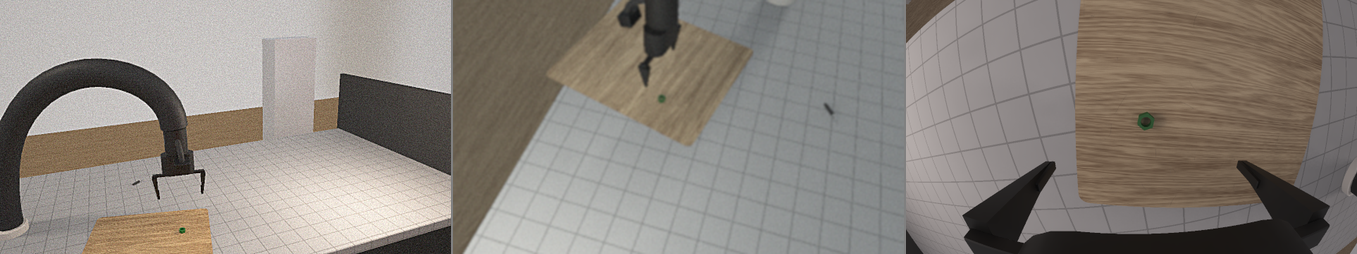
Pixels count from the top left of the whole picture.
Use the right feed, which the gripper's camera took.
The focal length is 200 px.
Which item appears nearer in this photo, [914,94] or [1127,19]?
[1127,19]

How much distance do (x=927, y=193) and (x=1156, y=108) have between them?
1.686ft

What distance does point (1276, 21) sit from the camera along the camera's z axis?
0.176 metres

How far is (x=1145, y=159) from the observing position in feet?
0.743

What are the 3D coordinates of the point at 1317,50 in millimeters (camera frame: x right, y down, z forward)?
(260, -107, 181)

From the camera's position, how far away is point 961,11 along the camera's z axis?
173 mm

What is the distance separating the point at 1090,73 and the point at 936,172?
0.359 metres

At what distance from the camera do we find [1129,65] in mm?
197

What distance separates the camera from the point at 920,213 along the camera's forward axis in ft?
0.964

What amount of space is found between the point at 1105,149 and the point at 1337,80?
1.206 ft

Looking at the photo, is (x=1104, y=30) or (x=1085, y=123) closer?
(x=1104, y=30)

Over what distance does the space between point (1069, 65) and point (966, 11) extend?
0.182 m

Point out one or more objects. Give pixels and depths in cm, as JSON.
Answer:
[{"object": "nut", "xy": [1149, 124], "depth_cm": 21.0}]

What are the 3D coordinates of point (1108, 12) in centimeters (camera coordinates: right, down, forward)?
(-2.3, -11.6, 18.1)

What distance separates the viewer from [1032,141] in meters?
0.224

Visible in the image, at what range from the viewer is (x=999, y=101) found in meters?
0.210

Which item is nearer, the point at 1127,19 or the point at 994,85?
the point at 1127,19

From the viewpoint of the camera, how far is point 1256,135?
0.712 feet
